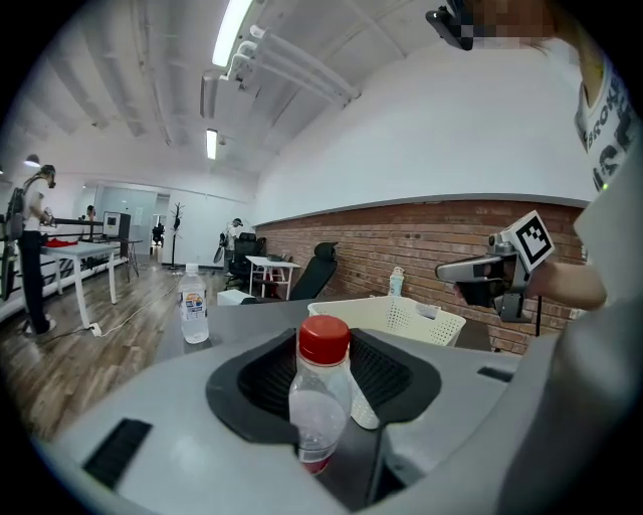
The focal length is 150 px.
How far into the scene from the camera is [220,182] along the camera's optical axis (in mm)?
3728

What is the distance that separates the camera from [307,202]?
1.831 meters

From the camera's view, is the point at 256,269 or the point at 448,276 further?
the point at 256,269

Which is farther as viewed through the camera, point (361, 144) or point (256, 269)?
point (256, 269)

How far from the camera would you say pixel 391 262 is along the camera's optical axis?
1084 mm

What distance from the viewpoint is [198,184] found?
3340mm

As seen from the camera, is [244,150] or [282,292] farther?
[244,150]

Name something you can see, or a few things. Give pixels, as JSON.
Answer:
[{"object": "bottle", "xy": [319, 402]}]

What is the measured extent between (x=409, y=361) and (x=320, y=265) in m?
1.312

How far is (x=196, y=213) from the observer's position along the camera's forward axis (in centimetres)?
343.6

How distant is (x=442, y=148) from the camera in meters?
0.679

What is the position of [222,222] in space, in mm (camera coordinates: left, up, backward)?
(2936, 991, -3932)

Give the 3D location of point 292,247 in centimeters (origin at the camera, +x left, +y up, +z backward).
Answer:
(46.6, 13.4, -233.2)

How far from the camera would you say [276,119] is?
2085 millimetres

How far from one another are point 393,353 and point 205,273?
4.596m

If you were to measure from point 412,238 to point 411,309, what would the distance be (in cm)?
68.2

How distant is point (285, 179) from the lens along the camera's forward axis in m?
2.508

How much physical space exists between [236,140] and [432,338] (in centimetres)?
437.4
